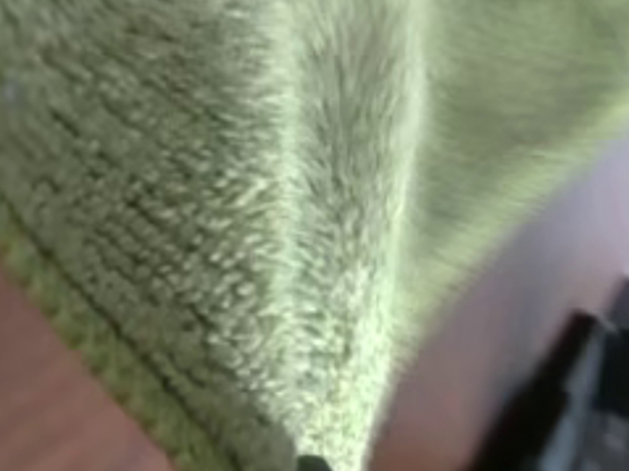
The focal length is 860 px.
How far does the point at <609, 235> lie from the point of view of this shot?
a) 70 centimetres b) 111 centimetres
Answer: a
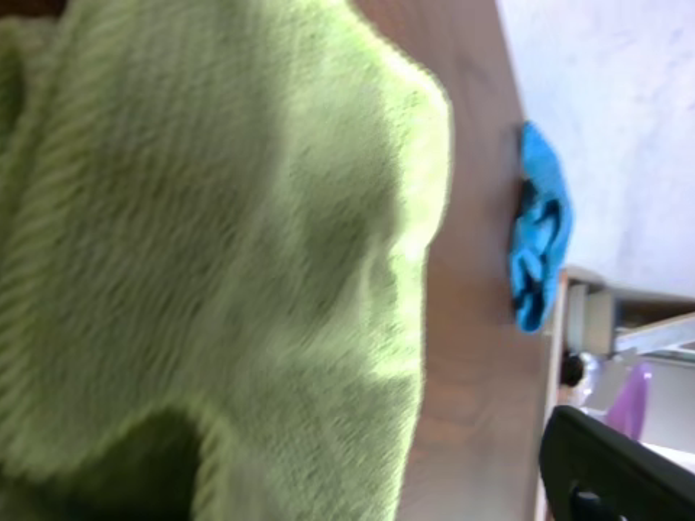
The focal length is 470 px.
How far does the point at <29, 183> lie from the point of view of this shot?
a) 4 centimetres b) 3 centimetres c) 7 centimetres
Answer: c
